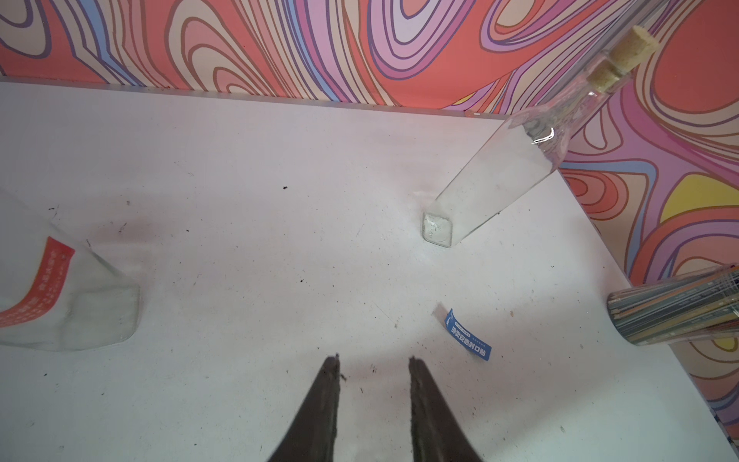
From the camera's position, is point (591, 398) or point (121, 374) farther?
point (591, 398)

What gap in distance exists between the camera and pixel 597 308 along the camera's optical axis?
44.1 centimetres

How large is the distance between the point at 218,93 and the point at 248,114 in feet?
0.225

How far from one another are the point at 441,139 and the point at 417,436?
50.5cm

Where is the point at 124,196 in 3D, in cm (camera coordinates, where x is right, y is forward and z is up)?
(-27.5, 28.7, 3.2)

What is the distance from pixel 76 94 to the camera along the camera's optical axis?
12.58 inches

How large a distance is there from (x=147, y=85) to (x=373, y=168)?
1.135 feet

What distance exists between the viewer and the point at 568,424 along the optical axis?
33.2 centimetres

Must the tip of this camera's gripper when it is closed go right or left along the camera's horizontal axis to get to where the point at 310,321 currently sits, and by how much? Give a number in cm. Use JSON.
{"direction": "left", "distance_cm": 6.8}

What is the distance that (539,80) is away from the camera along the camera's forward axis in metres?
0.605

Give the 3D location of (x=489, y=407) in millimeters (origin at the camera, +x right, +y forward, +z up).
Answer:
(142, 311, -203)

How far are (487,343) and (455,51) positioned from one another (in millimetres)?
475

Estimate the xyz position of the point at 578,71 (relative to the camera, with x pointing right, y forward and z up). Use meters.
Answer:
(0.485, 0.603, 0.340)

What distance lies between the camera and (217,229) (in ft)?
0.996

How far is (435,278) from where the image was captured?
368 millimetres

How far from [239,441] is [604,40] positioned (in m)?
0.880

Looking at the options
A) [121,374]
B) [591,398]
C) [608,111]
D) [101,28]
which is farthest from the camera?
[608,111]

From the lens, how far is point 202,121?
361 millimetres

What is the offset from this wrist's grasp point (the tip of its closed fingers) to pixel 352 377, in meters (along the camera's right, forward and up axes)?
(-0.020, 0.185, -0.103)

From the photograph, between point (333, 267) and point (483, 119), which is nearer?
point (333, 267)

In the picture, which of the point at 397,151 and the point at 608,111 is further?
the point at 608,111

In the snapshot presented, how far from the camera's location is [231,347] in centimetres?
25.8

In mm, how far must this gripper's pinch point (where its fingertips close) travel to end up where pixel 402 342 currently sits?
236

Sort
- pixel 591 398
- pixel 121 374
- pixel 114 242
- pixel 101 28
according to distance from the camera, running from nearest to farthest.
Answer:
pixel 121 374, pixel 114 242, pixel 101 28, pixel 591 398

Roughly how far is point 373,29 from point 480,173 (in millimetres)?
291

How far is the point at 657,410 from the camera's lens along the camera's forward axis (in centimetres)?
38.5

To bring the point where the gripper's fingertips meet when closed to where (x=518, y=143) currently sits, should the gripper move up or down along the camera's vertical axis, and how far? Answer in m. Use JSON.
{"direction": "up", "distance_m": 0.124}
